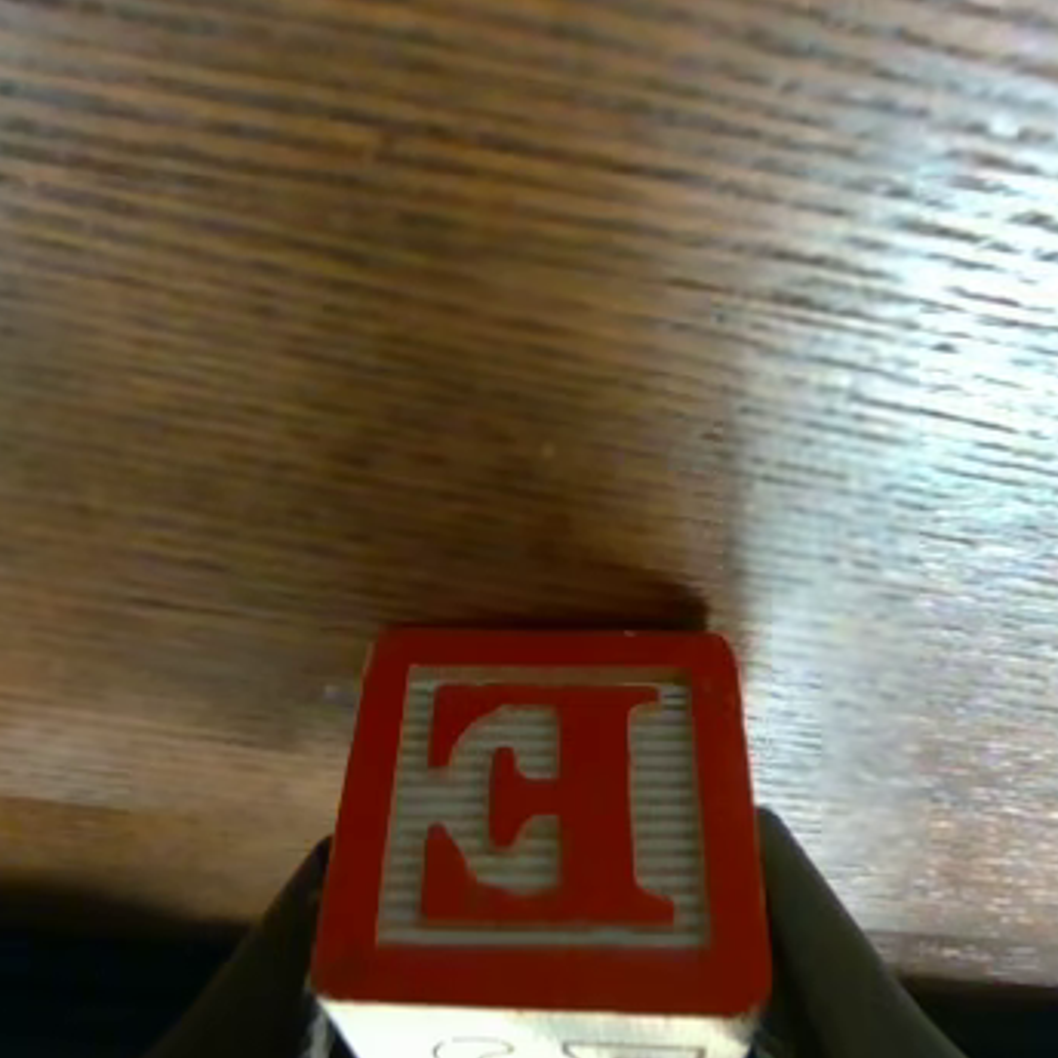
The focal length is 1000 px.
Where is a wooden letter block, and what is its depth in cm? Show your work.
Pixel: (542, 945)
Opposite edges: (333, 858), (758, 858)
Span in pixels = 758 - 333 = 425 px
Real span: about 2.9 cm
Distance from the camera = focal length * real span / span in pixels = 1000 * 2.9 / 425 = 6.8 cm
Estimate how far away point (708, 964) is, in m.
0.063
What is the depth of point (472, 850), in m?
0.069
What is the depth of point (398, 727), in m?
0.076
